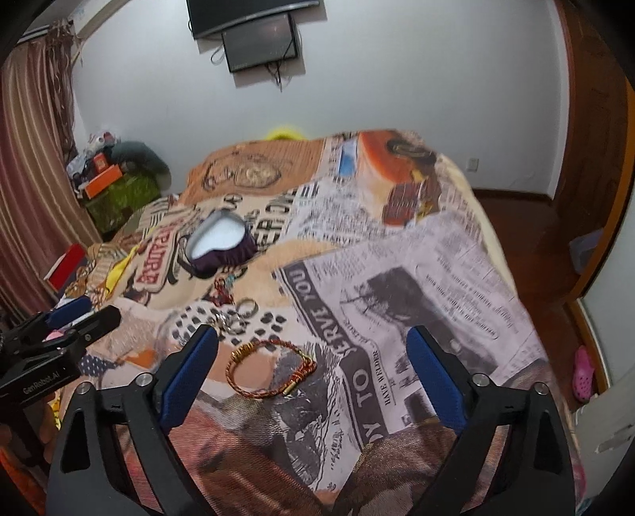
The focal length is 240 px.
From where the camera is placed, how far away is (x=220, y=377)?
0.559 feet

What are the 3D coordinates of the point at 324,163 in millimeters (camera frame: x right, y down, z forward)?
(47, -297, 696)

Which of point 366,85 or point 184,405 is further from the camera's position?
point 366,85

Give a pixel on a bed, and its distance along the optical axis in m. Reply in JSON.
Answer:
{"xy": [456, 254], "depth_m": 0.281}

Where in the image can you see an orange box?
(104, 181)

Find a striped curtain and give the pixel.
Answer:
(28, 166)

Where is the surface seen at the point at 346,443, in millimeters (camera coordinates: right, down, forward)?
(25, 121, 130)

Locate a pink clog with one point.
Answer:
(583, 375)

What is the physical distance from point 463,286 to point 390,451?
0.196m

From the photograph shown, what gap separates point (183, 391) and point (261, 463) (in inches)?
3.14

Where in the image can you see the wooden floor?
[527, 234]

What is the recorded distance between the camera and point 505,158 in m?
1.191

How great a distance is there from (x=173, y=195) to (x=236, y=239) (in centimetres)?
86.4

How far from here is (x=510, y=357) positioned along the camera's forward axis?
15.3 cm

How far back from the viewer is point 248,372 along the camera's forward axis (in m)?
0.175

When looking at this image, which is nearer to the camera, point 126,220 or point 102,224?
point 126,220

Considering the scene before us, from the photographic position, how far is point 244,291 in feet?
0.823

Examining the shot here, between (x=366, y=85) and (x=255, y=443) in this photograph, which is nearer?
(x=255, y=443)

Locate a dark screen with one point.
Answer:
(260, 41)

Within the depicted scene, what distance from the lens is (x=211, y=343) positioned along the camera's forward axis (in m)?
0.102

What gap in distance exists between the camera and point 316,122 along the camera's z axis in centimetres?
127.5

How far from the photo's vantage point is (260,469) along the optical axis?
10.1 cm

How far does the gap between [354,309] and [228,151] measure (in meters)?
0.709
